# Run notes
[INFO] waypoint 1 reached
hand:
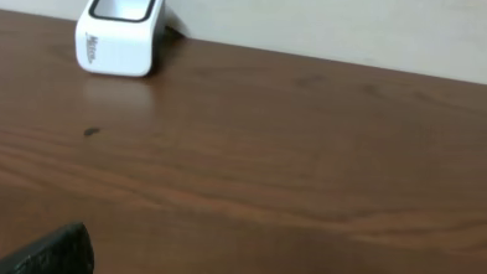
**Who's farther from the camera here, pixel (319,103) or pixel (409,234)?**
Pixel (319,103)

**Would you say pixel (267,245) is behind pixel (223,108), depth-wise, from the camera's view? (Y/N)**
N

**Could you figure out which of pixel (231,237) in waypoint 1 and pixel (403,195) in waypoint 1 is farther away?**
Pixel (403,195) in waypoint 1

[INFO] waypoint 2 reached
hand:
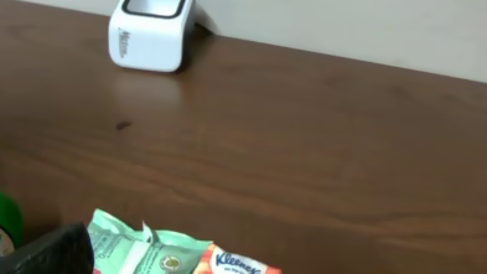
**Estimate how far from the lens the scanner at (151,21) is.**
47.5 centimetres

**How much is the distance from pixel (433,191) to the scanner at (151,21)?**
35.7 centimetres

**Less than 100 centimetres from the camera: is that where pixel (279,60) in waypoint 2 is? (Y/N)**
Y

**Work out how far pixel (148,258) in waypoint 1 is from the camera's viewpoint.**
29.2 centimetres

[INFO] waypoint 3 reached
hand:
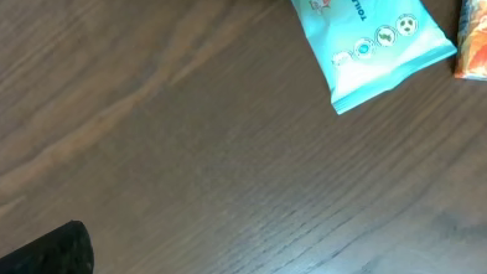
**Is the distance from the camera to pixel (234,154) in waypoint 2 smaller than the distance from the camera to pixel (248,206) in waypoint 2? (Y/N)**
N

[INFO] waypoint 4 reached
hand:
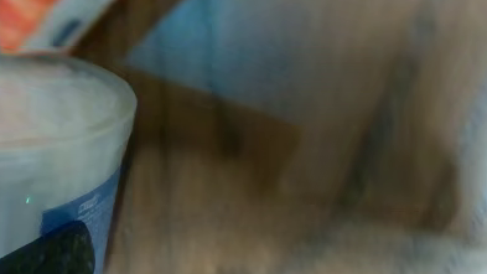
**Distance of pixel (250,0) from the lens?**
11.6 centimetres

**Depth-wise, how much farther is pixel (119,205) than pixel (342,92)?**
3.8 centimetres

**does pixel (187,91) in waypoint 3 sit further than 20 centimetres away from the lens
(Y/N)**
Y

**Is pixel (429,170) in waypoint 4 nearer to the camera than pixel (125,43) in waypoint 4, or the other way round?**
Pixel (429,170) in waypoint 4

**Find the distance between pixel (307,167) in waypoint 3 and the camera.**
27.8 centimetres

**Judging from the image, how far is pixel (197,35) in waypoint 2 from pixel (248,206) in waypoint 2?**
35.2 centimetres

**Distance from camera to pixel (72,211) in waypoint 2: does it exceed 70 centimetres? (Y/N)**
N

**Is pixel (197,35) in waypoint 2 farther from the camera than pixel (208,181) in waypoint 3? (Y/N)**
Y

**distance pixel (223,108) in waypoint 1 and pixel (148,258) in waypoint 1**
20.8 centimetres

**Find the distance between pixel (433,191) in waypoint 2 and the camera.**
35.9 centimetres

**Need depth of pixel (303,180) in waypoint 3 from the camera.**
27.9 centimetres

